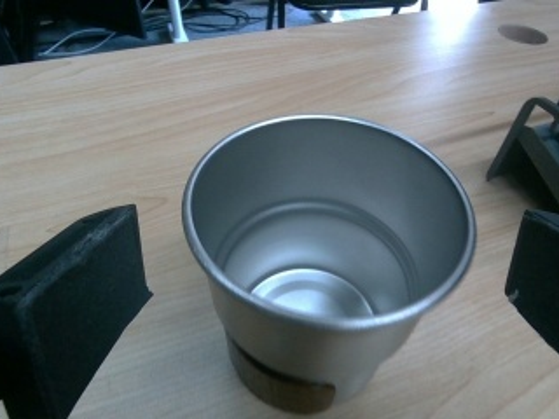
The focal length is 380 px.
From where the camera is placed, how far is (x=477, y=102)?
29.4cm

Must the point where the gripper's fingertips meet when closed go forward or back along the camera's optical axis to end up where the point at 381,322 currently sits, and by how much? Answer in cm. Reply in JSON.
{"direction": "back", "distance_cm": 3.4}

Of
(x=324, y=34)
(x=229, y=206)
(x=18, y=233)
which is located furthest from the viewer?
(x=324, y=34)

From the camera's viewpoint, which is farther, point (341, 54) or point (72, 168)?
point (341, 54)

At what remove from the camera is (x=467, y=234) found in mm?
99

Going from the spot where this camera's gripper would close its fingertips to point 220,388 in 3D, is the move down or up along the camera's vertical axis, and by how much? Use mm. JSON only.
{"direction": "down", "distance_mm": 63}

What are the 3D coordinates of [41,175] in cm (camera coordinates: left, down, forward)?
(14.2, -2.0, 22.9)

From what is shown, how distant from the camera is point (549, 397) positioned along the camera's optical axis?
0.148m

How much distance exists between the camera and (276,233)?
0.534 ft

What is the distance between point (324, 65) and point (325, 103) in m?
0.062

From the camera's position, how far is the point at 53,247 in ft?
0.225

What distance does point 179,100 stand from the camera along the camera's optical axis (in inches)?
11.26

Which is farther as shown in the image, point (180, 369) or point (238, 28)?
point (238, 28)

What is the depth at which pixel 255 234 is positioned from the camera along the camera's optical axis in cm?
15.8

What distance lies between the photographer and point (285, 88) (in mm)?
301

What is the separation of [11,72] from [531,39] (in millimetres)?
484

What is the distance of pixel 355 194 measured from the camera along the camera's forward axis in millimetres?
148

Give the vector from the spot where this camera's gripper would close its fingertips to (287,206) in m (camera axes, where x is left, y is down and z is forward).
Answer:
(0.010, -0.009, 0.041)

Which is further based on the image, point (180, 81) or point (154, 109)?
point (180, 81)

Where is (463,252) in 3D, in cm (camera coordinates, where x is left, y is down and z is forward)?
(-4.5, 1.0, 9.0)

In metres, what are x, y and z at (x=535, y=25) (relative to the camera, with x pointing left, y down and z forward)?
(-0.281, -0.202, 0.405)

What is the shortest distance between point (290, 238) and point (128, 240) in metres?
0.094

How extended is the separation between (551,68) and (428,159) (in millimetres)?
315

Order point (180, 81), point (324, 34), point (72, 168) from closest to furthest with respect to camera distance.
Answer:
point (72, 168) < point (180, 81) < point (324, 34)

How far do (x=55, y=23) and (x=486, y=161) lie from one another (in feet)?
6.900

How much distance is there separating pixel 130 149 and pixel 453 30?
0.345 m

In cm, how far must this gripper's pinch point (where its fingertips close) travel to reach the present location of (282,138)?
4.0
